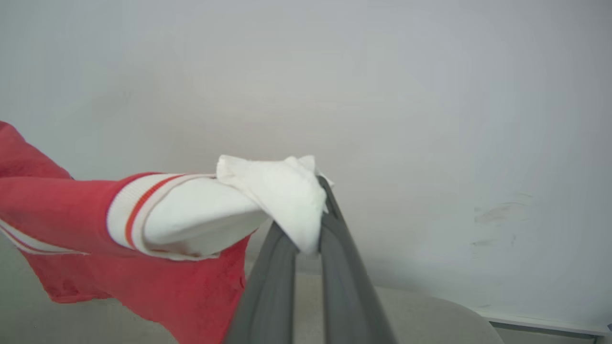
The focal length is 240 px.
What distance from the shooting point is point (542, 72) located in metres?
0.312

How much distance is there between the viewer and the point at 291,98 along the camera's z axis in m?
0.388

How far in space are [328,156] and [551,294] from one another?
68.9 cm

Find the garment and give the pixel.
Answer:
(191, 215)

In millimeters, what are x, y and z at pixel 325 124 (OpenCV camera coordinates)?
(36, -78, 405)

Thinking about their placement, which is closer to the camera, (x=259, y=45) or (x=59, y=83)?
(x=259, y=45)

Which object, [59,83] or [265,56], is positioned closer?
[265,56]

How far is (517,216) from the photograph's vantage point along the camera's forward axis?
1.472 feet

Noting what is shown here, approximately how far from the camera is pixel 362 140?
0.412 metres

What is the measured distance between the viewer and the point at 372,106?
0.377 metres

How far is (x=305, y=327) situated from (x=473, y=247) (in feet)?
1.370

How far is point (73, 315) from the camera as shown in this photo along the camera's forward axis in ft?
1.107

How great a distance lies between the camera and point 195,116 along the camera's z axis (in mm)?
435

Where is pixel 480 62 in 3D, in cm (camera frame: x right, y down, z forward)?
(24.7, -15.1, 32.1)

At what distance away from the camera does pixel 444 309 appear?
0.402 metres

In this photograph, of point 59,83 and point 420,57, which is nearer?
point 420,57

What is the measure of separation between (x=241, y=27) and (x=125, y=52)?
0.219m

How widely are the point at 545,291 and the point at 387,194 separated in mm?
522
